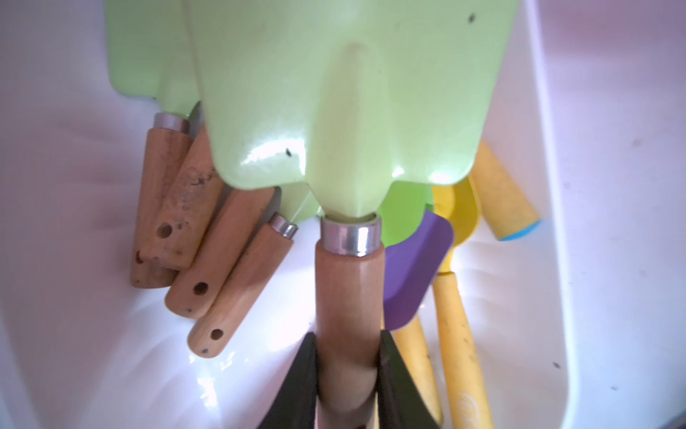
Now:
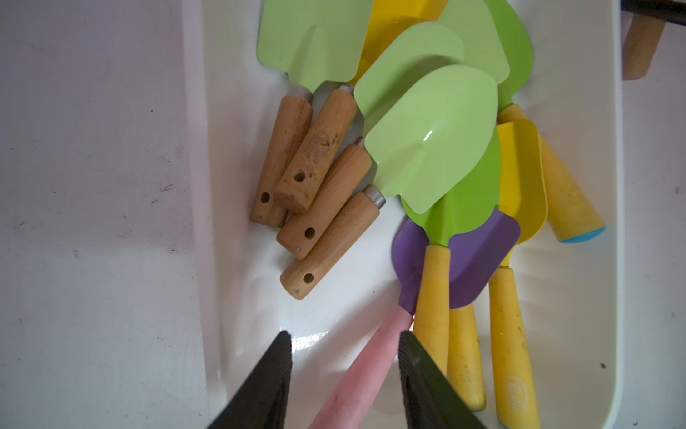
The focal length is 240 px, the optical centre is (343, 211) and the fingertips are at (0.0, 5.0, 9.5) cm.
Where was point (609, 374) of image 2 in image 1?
[563, 373]
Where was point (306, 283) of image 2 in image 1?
[215, 340]
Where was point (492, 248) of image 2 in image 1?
[427, 257]
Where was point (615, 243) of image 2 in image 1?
[553, 235]
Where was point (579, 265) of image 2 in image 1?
[521, 262]
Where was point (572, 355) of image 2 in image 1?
[527, 354]
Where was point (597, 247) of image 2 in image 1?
[536, 241]
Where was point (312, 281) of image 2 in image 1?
[223, 336]
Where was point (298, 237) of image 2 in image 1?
[186, 297]
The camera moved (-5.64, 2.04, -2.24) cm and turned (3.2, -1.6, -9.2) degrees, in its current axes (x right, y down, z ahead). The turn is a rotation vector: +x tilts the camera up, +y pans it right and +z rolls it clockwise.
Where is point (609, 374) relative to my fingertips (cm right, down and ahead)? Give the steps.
In image 1: (563, 373)
Lens distortion: small
Without the rotation = (563, 373) rotated by (-3.2, 1.6, 9.2) degrees = (554, 435)
Disparity in y = 435 - 374 = 61 px
Pixels from centre = 435 - 211 = 224 px
Depth = (focal length × move down - pixels from centre × move ahead) / disparity = (240 × 2.04 - 224 × (-2.24)) / 61 = (489.6 - (-501.76)) / 61 = 991.36 / 61 = 16.3 cm
Right of the camera ≈ 18.2 cm
Down from the camera ≈ 10.5 cm
From the fingertips = (right, down, depth) - fingertips = (18.2, 10.5, 16.3) - (0.0, 5.0, 9.5) = (18.2, 5.5, 6.8) cm
Would closing now pinch that exact spot? no
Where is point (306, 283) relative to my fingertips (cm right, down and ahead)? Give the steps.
In image 1: (215, 340)
Lens distortion: small
Without the rotation = (215, 340) rotated by (-3.2, 1.6, 9.2) degrees = (200, 333)
Disparity in x = 200 - 306 = -106 px
Pixels from centre = 200 - 343 = -143 px
Depth = (focal length × move right - pixels from centre × move ahead) / disparity = (240 × (-5.64) - (-143) × (-2.24)) / (-106) = (-1353.6 - 320.32) / (-106) = -1673.92 / (-106) = 15.8 cm
Right of the camera ≈ -2.5 cm
Down from the camera ≈ 4.5 cm
From the fingertips = (right, down, depth) - fingertips = (-2.5, 4.5, 15.8) - (0.0, 5.0, 9.5) = (-2.5, -0.5, 6.3) cm
Would closing now pinch that exact spot? no
